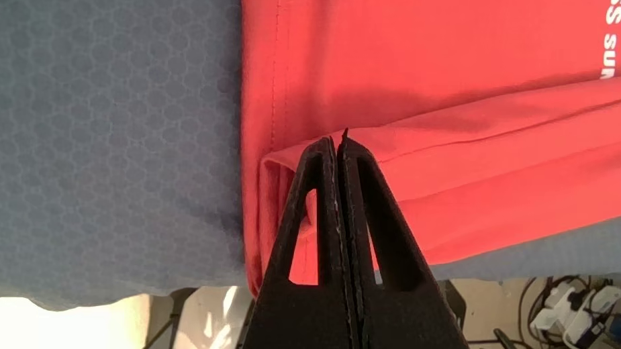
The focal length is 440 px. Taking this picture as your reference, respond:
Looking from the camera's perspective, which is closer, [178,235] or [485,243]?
[178,235]

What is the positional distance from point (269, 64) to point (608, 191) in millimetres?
227

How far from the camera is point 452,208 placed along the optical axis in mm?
219

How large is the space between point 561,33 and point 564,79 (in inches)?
0.97

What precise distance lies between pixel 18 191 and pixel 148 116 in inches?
2.30

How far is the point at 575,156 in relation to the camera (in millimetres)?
247

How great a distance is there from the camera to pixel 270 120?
17.4 centimetres

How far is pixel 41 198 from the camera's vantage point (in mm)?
167

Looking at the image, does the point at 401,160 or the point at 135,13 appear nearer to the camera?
the point at 135,13

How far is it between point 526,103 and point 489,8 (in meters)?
0.049

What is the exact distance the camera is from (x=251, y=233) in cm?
18.3

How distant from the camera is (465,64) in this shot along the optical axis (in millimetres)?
209

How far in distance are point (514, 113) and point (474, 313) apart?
1026 mm

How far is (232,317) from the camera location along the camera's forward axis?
0.583 metres

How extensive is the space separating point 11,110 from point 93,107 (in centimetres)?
2.7

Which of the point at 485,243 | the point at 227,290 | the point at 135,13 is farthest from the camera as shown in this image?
the point at 227,290

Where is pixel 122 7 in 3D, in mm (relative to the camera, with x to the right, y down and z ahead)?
(-65, -58, 148)

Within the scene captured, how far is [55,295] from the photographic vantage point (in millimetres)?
207

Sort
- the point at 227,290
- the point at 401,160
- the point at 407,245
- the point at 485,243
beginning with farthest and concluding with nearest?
the point at 227,290
the point at 485,243
the point at 401,160
the point at 407,245

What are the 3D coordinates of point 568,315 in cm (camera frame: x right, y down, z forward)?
(69.2, 37.9, 119.3)

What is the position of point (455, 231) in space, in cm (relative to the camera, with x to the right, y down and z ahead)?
(7.3, 2.9, 22.2)

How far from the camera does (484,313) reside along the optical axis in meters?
1.127

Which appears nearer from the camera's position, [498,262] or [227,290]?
[498,262]
